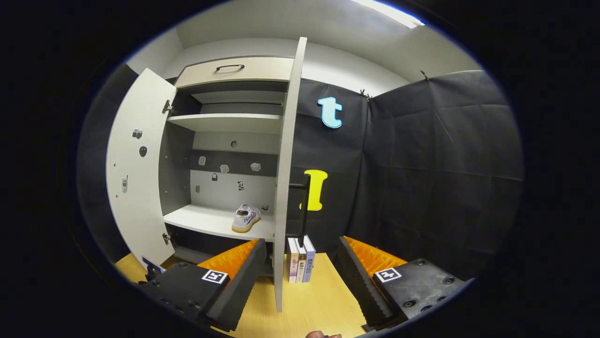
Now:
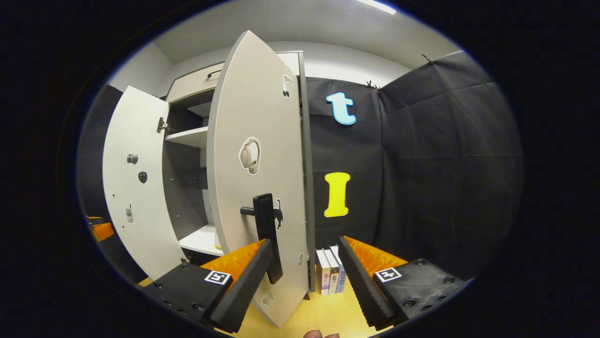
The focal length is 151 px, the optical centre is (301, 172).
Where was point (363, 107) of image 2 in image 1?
[350, 114]
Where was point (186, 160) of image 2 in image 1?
[181, 141]
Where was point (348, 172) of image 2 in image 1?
[326, 171]
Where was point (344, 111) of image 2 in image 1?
[332, 115]
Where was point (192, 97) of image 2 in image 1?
[200, 86]
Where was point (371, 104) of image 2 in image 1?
[360, 112]
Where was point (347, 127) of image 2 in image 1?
[332, 130]
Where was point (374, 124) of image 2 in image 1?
[358, 131]
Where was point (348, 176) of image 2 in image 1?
[325, 175]
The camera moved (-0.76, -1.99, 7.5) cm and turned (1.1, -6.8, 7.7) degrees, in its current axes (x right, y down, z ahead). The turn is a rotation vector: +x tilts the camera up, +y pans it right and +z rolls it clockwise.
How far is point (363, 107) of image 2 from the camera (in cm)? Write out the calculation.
Same point in image 1: (350, 114)
Lens distortion: too large to triangulate
Depth: about 93.6 cm
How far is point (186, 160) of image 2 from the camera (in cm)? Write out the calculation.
Same point in image 1: (181, 141)
Lens distortion: too large to triangulate
Depth: about 50.7 cm
